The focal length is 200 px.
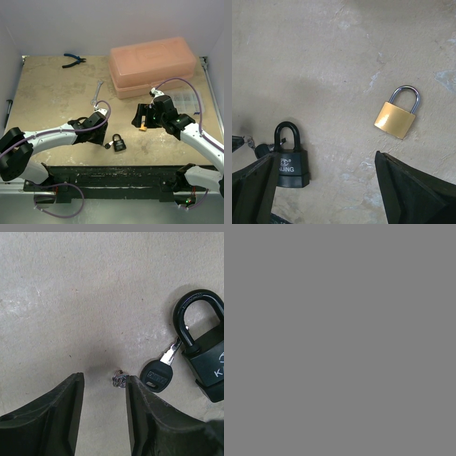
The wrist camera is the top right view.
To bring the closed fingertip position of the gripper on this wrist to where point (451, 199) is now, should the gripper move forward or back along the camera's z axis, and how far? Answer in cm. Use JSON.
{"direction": "back", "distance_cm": 8.9}

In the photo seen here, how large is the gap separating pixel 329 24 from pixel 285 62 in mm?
79

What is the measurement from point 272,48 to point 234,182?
0.819 feet

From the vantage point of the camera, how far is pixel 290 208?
0.984 ft

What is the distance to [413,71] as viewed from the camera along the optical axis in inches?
9.02

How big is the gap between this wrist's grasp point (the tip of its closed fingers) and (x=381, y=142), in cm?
11.5

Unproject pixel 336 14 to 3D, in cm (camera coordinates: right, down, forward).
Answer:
(-1.0, -12.1, 25.3)

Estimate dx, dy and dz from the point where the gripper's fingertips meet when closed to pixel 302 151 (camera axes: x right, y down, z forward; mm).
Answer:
(-44, 25, 119)

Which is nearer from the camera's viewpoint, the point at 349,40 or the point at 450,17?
the point at 450,17

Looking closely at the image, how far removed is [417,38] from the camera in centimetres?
22.5

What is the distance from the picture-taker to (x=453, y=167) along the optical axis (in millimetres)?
223

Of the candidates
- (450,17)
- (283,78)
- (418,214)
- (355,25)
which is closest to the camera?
(418,214)

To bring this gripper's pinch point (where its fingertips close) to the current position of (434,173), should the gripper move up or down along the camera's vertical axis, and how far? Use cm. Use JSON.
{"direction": "down", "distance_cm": 4.0}

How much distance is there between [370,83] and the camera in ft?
0.81

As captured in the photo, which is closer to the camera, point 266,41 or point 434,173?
point 434,173

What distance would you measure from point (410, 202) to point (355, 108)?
6.85 inches

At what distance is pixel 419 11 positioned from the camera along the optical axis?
223 mm

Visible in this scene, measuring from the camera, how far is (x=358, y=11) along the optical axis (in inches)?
9.61

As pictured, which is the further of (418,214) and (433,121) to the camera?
(433,121)

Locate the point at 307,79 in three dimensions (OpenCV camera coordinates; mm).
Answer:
(-50, -44, 273)

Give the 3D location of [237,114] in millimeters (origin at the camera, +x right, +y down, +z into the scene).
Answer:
(-175, 4, 321)

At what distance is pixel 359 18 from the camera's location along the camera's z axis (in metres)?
0.24

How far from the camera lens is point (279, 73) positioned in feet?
0.94

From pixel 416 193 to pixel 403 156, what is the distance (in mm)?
164

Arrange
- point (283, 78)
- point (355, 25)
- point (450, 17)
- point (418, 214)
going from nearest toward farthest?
point (418, 214) < point (450, 17) < point (355, 25) < point (283, 78)

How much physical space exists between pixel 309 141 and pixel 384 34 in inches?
6.59
